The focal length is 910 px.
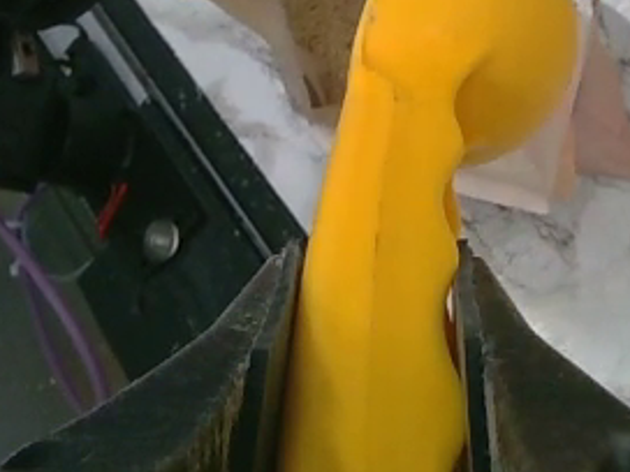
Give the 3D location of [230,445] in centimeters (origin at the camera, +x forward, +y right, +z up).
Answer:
(8.4, -0.7, -1.8)

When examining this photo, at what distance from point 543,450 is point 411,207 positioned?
6.8 cm

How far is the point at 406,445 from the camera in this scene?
0.111 m

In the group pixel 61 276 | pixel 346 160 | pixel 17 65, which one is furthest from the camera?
pixel 61 276

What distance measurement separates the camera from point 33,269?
0.686 meters

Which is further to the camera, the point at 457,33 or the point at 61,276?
the point at 61,276

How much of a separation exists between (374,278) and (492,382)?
36 millimetres

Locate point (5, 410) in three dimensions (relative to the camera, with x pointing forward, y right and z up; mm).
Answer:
(686, -217, -122)

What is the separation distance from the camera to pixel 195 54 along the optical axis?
0.635 metres

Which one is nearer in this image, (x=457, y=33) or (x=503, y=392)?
(x=503, y=392)

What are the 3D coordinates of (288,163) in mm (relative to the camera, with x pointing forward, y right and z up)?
(574, -15, 46)

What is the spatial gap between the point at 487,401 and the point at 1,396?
655 mm

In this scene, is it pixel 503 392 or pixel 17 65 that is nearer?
pixel 503 392

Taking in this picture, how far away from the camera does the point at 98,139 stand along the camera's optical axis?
62.0cm

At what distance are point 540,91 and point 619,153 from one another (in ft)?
0.876

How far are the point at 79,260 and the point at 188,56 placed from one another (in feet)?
0.536

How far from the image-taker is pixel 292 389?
11.3 cm

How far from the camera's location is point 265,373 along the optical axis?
0.323 ft

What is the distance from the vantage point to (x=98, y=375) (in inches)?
25.17

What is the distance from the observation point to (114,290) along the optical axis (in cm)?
64.3

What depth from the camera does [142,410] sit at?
0.291 ft

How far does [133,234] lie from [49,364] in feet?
0.369

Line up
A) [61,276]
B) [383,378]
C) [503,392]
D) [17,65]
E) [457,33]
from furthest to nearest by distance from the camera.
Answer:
[61,276] → [17,65] → [457,33] → [383,378] → [503,392]
